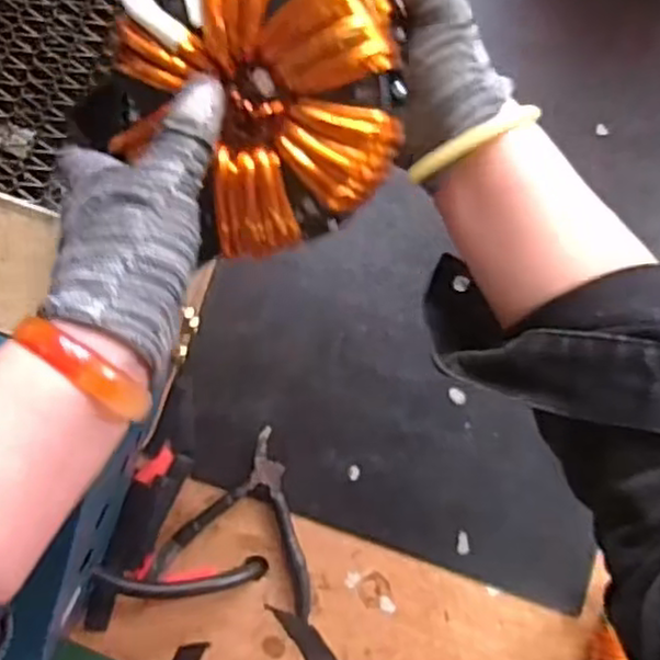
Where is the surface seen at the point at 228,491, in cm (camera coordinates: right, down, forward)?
(-8.8, 12.9, 61.9)

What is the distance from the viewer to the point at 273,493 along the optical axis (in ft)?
2.010

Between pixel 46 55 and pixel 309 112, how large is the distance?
206 mm

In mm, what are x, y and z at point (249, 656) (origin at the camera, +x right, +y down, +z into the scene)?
(-70, 256, 617)

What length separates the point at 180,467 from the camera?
0.614 meters

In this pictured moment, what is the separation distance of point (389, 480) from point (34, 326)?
40.6 centimetres

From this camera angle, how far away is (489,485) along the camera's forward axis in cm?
63.9

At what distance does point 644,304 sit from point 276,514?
363mm

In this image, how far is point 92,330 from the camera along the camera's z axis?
0.891 ft

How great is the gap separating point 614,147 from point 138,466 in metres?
0.479

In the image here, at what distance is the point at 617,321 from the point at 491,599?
0.375m

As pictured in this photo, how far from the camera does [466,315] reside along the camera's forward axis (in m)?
0.421

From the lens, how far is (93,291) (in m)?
0.276

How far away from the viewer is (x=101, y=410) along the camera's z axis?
10.98 inches

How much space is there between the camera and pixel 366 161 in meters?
0.320

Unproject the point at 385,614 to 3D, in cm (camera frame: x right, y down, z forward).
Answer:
(3.8, 22.4, 63.2)

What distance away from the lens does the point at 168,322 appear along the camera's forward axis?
0.296 metres
